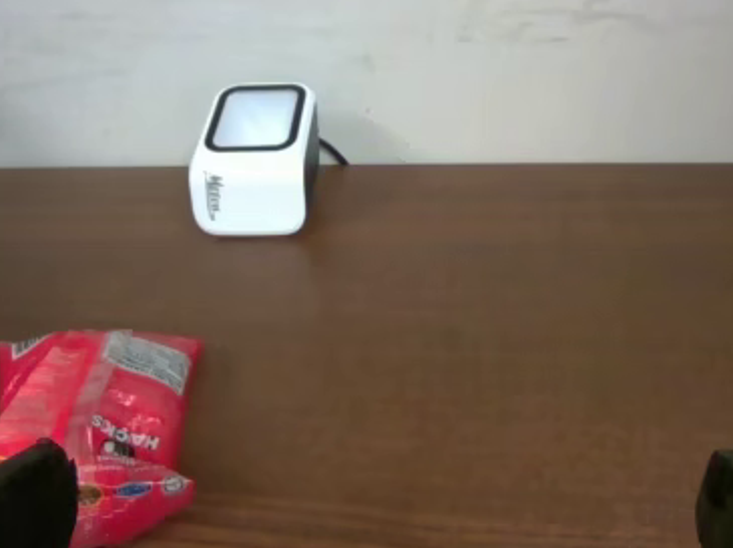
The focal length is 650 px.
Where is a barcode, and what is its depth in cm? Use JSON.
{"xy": [137, 354], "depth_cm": 33.6}
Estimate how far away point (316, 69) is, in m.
0.598
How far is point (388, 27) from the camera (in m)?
0.574
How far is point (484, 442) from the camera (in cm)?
31.9
